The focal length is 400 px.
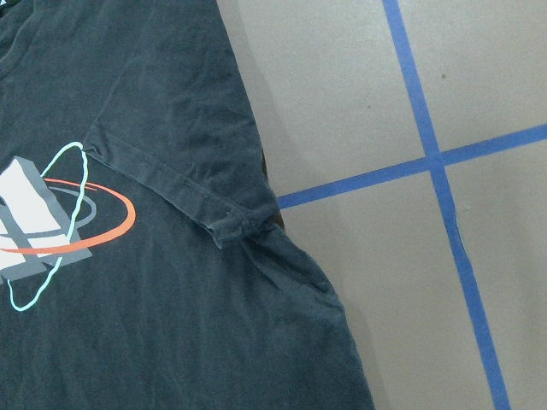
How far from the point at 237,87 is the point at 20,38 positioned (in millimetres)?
233

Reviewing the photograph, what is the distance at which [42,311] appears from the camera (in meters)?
0.357

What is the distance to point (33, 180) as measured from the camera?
0.369 meters

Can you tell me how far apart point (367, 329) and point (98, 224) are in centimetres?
24.1

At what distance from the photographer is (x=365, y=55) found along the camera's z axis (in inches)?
11.70

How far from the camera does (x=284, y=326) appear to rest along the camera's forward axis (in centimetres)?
29.2

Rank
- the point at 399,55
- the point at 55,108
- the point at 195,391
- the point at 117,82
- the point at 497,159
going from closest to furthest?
the point at 497,159 < the point at 399,55 < the point at 195,391 < the point at 117,82 < the point at 55,108

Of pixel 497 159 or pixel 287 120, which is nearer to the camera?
pixel 497 159

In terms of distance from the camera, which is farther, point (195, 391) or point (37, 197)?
point (37, 197)

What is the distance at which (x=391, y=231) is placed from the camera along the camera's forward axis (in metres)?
0.285

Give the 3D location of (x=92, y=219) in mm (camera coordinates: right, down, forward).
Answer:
(-161, 14, 349)

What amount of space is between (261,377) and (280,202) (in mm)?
133

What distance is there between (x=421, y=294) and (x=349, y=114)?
0.462 ft

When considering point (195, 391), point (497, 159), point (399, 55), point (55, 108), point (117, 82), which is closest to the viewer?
point (497, 159)

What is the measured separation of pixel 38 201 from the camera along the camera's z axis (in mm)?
366

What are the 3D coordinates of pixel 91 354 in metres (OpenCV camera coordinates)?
(-0.158, 0.130, 0.340)

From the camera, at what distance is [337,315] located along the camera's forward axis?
280 millimetres

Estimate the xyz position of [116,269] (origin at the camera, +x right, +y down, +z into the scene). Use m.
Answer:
(-0.135, 0.056, 0.338)

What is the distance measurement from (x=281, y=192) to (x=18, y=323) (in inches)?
10.86

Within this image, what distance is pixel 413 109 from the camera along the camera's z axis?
286 mm

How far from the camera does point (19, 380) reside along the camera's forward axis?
0.359 m

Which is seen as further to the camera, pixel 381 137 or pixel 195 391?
pixel 195 391

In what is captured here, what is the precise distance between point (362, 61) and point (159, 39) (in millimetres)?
171
